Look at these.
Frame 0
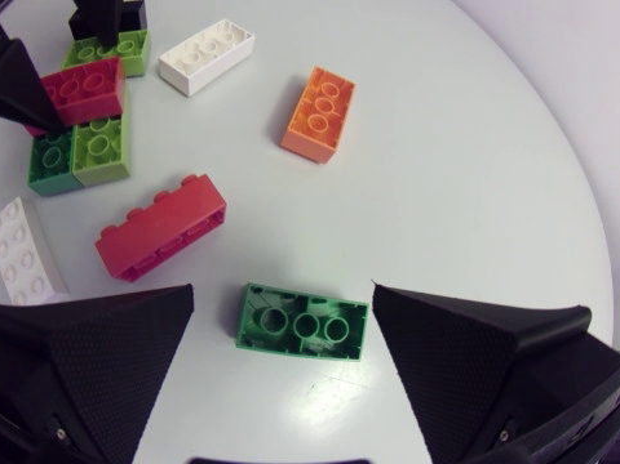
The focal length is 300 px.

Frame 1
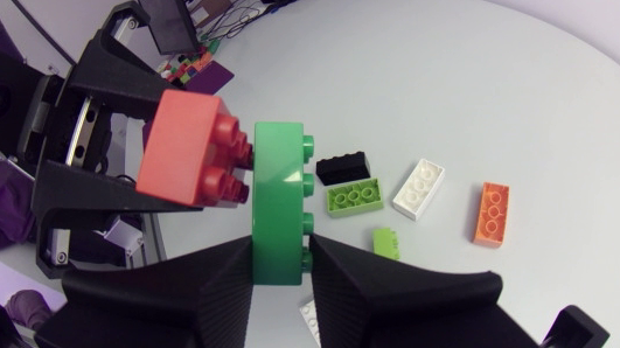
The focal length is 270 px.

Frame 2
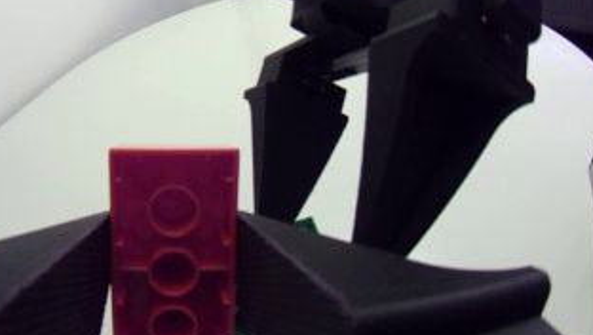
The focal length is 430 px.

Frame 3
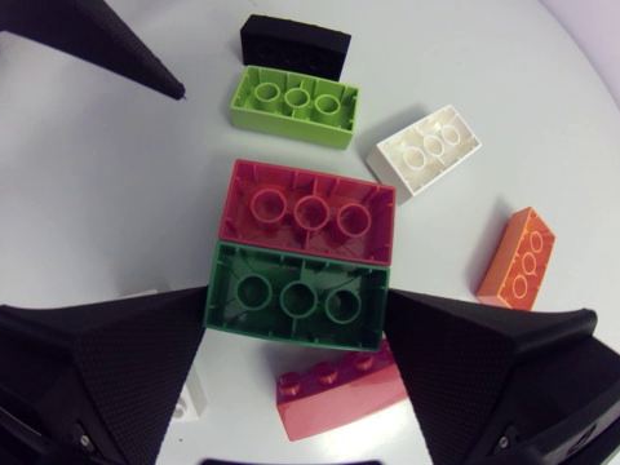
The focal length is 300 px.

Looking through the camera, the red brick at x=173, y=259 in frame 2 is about 10.6 cm away.
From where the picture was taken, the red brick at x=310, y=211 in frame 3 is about 11.2 cm away.
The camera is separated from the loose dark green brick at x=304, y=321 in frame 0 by 14.3 cm.
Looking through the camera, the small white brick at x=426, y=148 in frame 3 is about 14.2 cm away.
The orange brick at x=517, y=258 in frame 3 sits 13.9 cm from the camera.
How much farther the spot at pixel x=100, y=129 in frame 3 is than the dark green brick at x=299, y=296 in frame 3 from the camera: 3.9 cm.
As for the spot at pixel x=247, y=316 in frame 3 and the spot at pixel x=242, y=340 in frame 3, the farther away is the spot at pixel x=242, y=340 in frame 3.
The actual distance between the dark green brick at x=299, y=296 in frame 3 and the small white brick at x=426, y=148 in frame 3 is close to 10.1 cm.
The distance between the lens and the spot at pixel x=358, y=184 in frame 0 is 19.1 cm.
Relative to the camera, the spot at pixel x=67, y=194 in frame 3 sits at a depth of 13.5 cm.
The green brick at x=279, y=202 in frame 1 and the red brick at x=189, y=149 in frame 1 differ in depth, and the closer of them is the red brick.
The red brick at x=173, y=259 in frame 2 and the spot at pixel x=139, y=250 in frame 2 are 0.9 cm apart.
